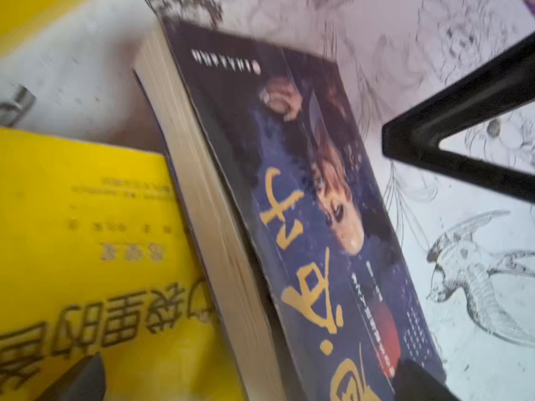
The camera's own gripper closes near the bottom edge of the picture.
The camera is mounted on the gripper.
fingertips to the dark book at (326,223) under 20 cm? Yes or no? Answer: yes
